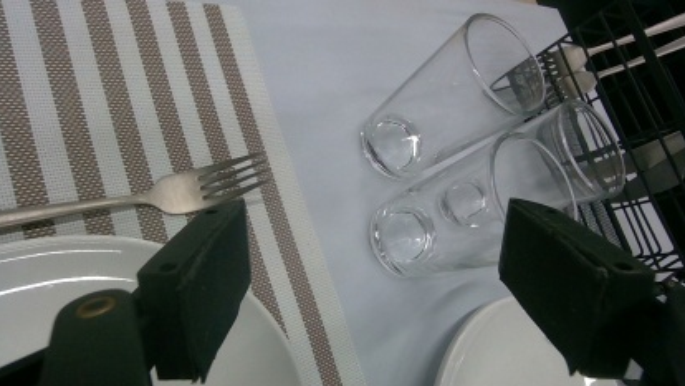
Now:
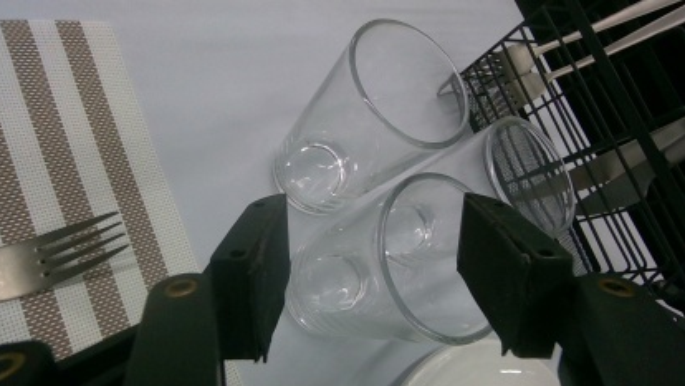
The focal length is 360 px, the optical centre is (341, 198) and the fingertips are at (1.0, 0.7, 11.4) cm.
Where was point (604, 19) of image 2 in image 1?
[651, 26]
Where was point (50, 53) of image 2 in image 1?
[199, 28]
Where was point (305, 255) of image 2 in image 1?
[384, 209]
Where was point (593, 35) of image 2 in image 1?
[645, 38]
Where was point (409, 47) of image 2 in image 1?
[497, 38]
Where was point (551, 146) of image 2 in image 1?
[608, 130]
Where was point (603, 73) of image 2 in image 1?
[652, 73]
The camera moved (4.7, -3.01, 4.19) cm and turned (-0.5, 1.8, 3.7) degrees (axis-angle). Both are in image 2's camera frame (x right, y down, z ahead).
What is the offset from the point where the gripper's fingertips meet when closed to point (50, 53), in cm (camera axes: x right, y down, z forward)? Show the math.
Match in image 1: (199, 28)
Lens distortion: small
With the camera's turn undone = (199, 28) rotated by (0.5, -1.8, -3.7) degrees = (174, 32)
Shift in x = 174 - 50 = 124 px
Pixels from centre = 174 - 341 = -167 px
Depth = (focal length * move right - pixels from centre * move ahead) / shift = (360 * 4.7 - (-167) * 4.19) / 124 = (1692 - (-699.73)) / 124 = 2391.73 / 124 = 19.3 cm
Right of the camera: about -15.8 cm
Down from the camera: about -7.9 cm
From the fingertips = (right, down, depth) - fingertips = (-15.8, -7.9, 19.3) - (1.0, 0.7, 11.4) = (-16.8, -8.6, 7.9) cm
Between the fingers? no
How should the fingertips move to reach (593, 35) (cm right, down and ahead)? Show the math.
Match in image 1: (645, 38)
Lens distortion: small
With the camera's turn undone = (645, 38) rotated by (0.5, -1.8, -3.7) degrees = (617, 20)
Shift in x = 617 - 593 = 24 px
Pixels from centre = 617 - 341 = 276 px
Depth = (focal length * move right - pixels from centre * move ahead) / shift = (360 * 4.7 - 276 * 4.19) / 24 = (1692 - 1156.44) / 24 = 535.56 / 24 = 22.3 cm
Right of the camera: about 15.8 cm
Down from the camera: about -10.2 cm
From the fingertips = (right, down, depth) - fingertips = (15.8, -10.2, 22.3) - (1.0, 0.7, 11.4) = (14.8, -10.9, 10.9) cm
Between the fingers? no
